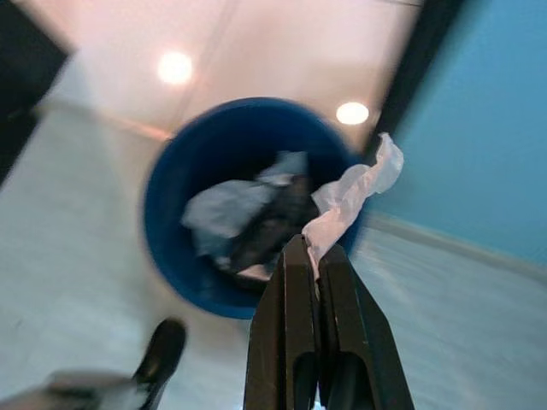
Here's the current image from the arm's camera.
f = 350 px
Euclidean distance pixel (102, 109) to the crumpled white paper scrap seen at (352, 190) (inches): 34.0
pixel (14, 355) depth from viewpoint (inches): 26.5
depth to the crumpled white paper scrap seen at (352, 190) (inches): 4.1
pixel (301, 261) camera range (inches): 3.4
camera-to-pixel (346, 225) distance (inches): 3.9
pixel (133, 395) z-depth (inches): 19.2
